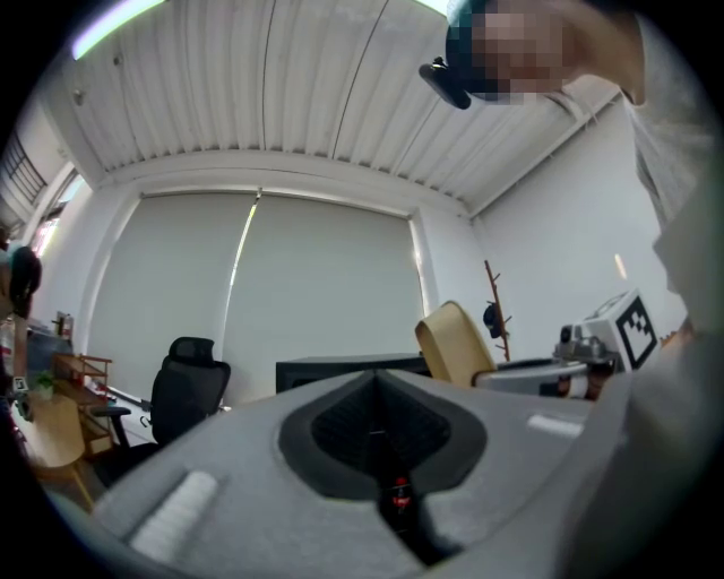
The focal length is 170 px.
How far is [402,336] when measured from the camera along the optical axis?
58.37 inches

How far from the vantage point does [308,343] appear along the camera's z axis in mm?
1230

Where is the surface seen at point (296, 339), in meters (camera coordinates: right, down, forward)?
(-0.521, 0.393, 1.210)

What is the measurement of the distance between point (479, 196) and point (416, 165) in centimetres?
105.4

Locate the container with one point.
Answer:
(451, 345)

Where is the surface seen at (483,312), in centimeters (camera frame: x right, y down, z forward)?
(128.5, 26.9, 164.1)

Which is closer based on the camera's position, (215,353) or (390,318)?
(215,353)

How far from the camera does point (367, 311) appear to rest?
1.461 m

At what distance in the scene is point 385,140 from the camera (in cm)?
137.3

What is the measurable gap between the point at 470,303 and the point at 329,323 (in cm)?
140.3

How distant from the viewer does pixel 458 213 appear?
2.090 m

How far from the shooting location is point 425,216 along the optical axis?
1.859m

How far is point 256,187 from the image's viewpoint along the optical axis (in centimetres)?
144.5

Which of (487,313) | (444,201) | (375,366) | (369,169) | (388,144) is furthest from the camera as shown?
(444,201)

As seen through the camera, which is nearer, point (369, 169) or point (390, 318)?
point (390, 318)

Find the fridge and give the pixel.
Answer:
[341,371]

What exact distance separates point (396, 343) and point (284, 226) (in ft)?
4.884

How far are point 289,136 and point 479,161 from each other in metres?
2.094

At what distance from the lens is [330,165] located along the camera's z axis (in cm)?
155.5
